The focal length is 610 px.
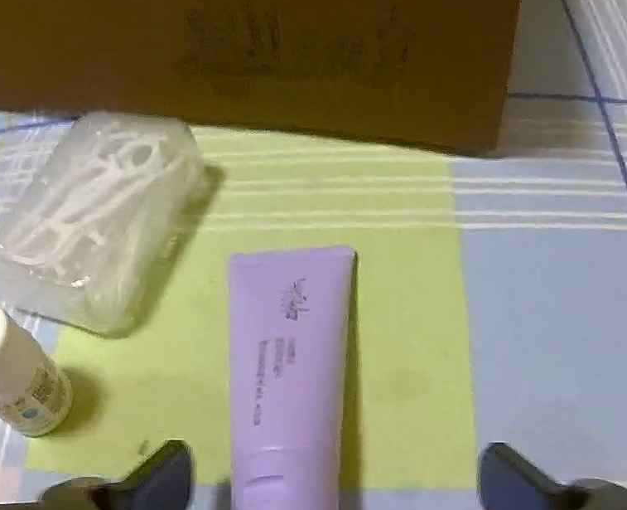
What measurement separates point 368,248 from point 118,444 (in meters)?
0.11

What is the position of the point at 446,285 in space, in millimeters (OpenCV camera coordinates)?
(46, 10, 211)

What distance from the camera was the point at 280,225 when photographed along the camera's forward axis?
0.23 meters

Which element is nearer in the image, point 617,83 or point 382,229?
point 382,229

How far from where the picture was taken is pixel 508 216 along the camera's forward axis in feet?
0.74

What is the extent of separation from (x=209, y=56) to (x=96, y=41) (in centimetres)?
5.2

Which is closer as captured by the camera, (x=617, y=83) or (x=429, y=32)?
(x=429, y=32)

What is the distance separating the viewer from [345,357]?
7.27 inches

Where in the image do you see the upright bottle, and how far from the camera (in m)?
(4, 369), 0.162 m

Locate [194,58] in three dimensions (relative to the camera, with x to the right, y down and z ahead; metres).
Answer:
(-0.048, -0.080, 0.239)

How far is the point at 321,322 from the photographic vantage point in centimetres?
18.8

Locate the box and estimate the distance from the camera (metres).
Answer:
[204, 5], 0.215 metres

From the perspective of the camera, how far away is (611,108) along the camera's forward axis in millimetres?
257

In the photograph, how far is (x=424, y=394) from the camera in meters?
0.19

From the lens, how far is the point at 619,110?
256 mm

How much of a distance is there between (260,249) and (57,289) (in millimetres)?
75

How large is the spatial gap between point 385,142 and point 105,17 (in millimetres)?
127

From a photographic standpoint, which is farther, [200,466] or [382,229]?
[382,229]

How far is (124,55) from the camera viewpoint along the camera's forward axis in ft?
0.81
